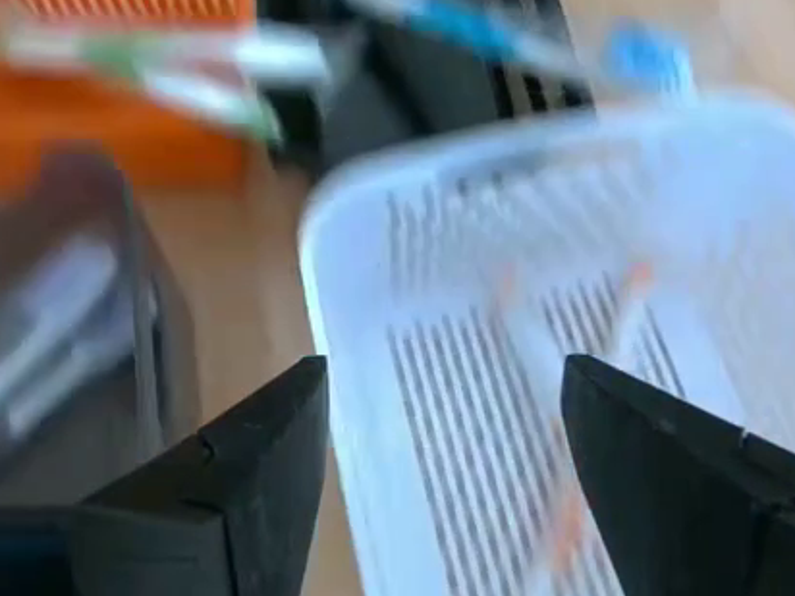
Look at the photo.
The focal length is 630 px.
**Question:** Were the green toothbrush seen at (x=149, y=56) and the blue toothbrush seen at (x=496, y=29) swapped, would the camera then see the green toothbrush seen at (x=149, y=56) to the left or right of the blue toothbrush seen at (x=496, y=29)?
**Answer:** right

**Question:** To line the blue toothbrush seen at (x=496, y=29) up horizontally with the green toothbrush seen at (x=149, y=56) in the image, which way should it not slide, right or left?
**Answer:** right

